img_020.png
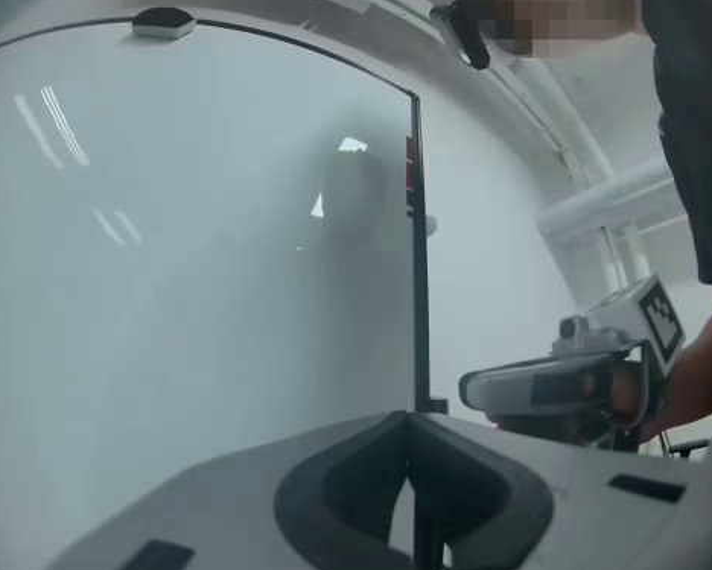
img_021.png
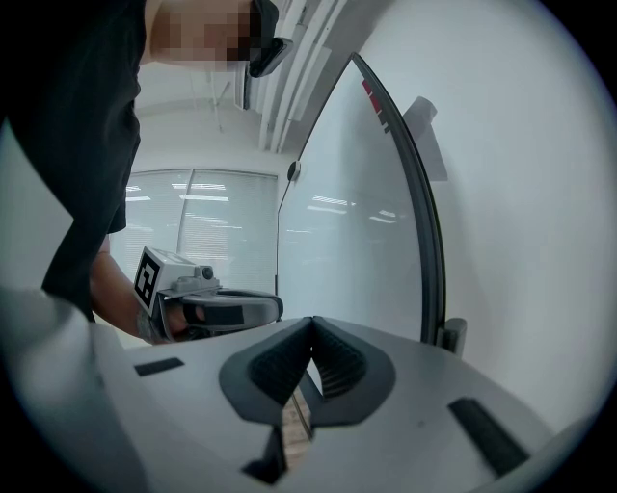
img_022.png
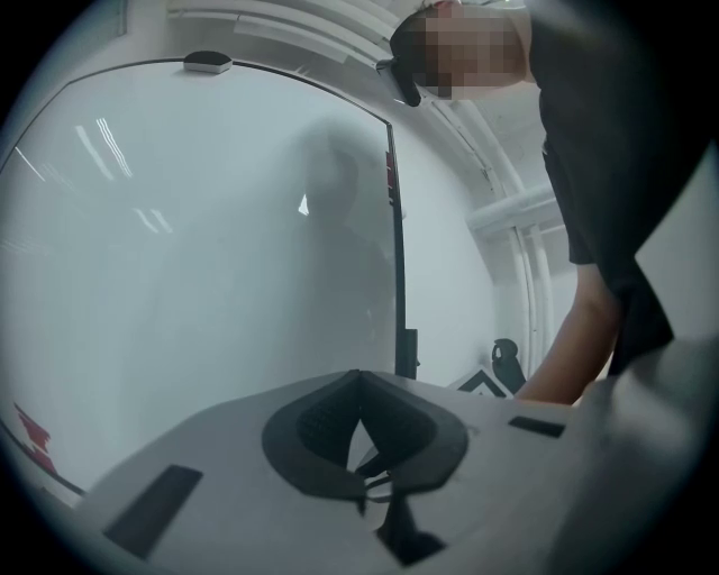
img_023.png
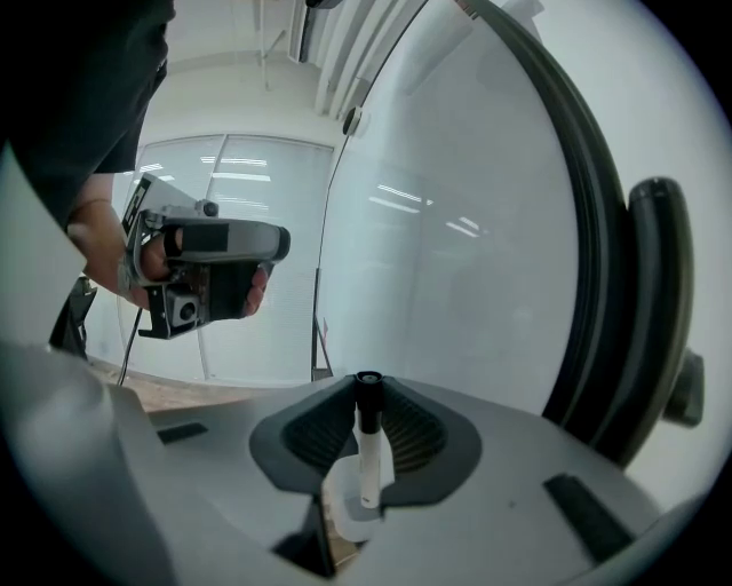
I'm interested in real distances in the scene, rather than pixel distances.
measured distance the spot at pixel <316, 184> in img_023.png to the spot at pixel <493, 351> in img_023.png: 1608 millimeters
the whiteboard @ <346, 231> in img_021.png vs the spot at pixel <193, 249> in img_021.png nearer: the whiteboard @ <346, 231> in img_021.png
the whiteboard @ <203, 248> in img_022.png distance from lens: 148 millimeters
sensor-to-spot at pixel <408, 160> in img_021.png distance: 131 millimeters
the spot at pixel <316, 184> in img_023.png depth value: 1278 millimeters
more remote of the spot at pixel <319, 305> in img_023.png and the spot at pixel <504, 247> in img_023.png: the spot at pixel <319, 305> in img_023.png
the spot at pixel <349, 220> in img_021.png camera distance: 252 millimeters
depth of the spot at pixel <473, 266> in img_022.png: 1273 millimeters
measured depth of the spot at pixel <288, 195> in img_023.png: 1218 millimeters
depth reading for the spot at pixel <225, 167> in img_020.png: 227 millimeters
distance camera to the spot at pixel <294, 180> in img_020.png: 252 millimeters
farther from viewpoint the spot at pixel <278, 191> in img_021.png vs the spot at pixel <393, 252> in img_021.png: the spot at pixel <278, 191> in img_021.png
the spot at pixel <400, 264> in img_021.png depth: 148 millimeters
